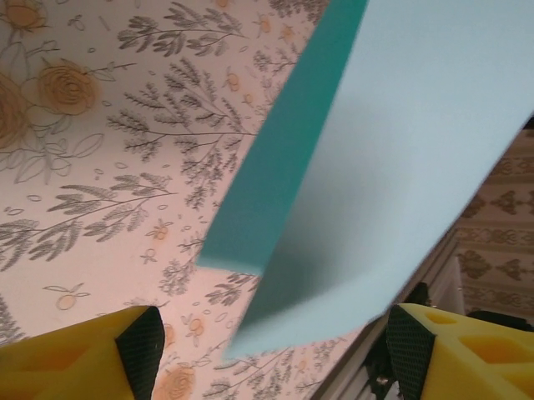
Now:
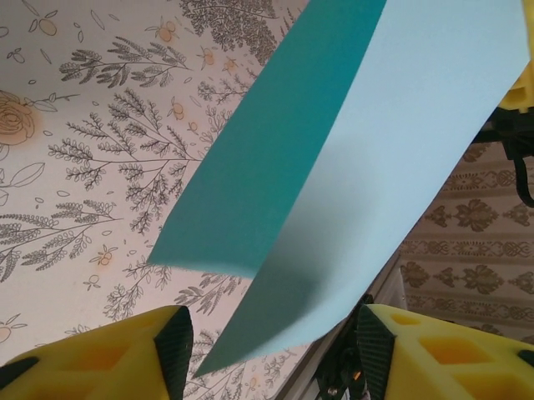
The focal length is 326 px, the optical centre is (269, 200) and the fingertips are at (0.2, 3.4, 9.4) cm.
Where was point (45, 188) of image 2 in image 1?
[104, 160]
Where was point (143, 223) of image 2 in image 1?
[198, 198]
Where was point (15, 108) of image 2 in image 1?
[76, 77]
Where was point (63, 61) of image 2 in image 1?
[121, 28]
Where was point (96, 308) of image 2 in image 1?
[152, 282]
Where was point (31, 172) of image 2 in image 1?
[91, 143]
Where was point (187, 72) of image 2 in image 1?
[243, 41]
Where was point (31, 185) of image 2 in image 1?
[91, 156]
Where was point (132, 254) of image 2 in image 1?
[186, 230]
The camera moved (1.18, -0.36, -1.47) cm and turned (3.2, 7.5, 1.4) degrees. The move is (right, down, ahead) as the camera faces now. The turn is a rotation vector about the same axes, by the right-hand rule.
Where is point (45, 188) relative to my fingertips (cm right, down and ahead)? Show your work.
Same point in image 1: (104, 160)
Lens distortion: small
Without the rotation = (104, 160) rotated by (-3.2, -7.5, -1.4) degrees = (46, 181)
Shift in y = 181 - 188 = -7 px, too small to triangulate
Estimated depth: about 19.0 cm
Right of the camera: about -13.3 cm
Down from the camera: about -0.7 cm
From the fingertips = (right, down, depth) - fingertips = (-13.3, -0.7, 19.0) - (0.2, 3.4, 9.4) = (-13.5, -4.1, 9.6) cm
If I closed now, would that point be between the fingertips? no
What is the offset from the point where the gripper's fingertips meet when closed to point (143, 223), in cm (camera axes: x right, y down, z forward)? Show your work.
Same point in image 1: (198, 198)
Lens distortion: small
Without the rotation = (198, 198) rotated by (-3.2, -7.5, -1.4) degrees = (152, 219)
Shift in x = 152 - 143 = 9 px, too small to triangulate
Estimated depth: about 24.1 cm
Right of the camera = (x - centre x) * depth / focal length = (143 - 269) * 24.1 / 326 = -9.3 cm
Down from the camera = (y - centre y) * depth / focal length = (223 - 200) * 24.1 / 326 = 1.7 cm
From the fingertips = (right, down, depth) - fingertips = (-9.3, 1.7, 24.1) - (0.2, 3.4, 9.4) = (-9.5, -1.7, 14.7) cm
If I closed now, would that point be between the fingertips? no
